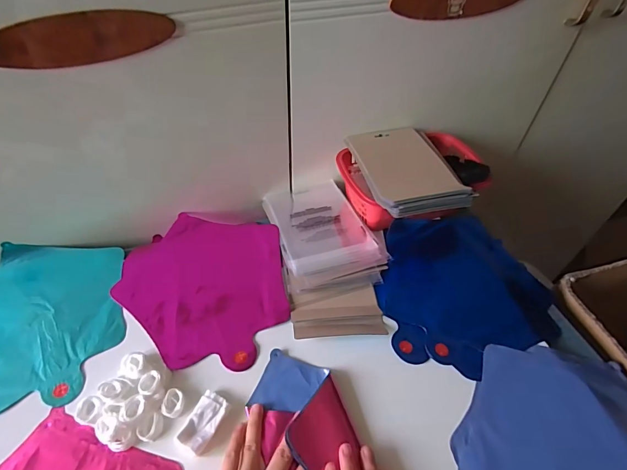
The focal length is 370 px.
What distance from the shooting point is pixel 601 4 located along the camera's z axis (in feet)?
1.940

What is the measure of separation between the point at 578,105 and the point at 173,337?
1.244 m

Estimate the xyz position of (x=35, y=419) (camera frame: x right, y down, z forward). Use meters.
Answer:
(-0.301, 0.199, 0.382)

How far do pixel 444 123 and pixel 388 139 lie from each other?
171 mm

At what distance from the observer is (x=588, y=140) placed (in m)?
1.129

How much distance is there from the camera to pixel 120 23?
387 mm

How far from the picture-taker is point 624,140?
3.489ft

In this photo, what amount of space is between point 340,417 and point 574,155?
1.170 m

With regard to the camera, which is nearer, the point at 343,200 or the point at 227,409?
the point at 227,409

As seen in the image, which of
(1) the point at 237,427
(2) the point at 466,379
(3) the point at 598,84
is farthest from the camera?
(3) the point at 598,84

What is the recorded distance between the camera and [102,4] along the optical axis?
940 millimetres

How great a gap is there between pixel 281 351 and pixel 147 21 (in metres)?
0.402

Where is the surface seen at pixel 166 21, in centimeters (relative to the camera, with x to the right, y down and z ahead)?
(-16.4, -23.7, 40.2)

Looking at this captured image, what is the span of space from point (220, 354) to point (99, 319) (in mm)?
173

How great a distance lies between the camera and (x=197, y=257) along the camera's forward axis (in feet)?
1.756

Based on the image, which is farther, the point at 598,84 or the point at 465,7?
the point at 598,84

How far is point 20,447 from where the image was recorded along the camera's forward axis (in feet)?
1.198

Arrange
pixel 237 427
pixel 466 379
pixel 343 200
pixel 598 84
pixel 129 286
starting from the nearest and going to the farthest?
1. pixel 237 427
2. pixel 466 379
3. pixel 129 286
4. pixel 343 200
5. pixel 598 84

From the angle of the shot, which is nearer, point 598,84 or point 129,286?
point 129,286

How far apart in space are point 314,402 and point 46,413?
11.51 inches

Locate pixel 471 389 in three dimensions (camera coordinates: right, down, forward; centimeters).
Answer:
(17.8, 17.6, 43.1)

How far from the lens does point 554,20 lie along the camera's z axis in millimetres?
577

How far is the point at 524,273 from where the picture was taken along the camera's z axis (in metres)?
0.563
